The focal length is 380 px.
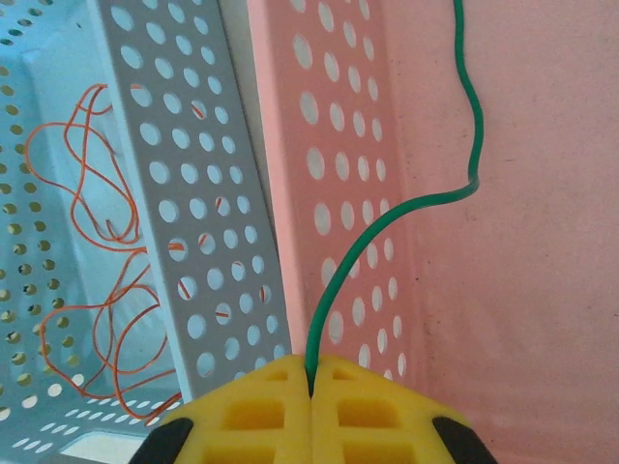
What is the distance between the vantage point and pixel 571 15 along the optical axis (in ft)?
0.408

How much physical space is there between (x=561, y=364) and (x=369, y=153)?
0.346 ft

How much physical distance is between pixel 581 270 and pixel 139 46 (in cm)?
17.6

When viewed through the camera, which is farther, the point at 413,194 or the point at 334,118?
the point at 413,194

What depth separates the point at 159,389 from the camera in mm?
259

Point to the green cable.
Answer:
(387, 220)

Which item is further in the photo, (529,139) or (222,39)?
(222,39)

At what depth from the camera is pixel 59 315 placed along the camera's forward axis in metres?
0.279

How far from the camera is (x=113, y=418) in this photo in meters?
0.235

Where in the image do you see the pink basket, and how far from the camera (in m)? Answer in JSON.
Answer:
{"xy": [503, 320], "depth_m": 0.147}

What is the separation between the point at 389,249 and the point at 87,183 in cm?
23.6

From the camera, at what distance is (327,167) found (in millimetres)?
108

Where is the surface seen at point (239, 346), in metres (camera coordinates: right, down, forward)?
(-0.026, 0.045, 0.149)

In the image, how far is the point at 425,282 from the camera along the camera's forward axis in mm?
161

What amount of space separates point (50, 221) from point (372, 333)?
0.271 meters

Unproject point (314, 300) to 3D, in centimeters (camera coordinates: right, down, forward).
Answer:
(0.2, 1.7, 9.5)

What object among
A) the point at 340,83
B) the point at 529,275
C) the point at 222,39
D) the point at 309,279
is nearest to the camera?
the point at 309,279

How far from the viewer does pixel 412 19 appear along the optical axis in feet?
0.490

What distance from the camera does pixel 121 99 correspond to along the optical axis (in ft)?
0.408
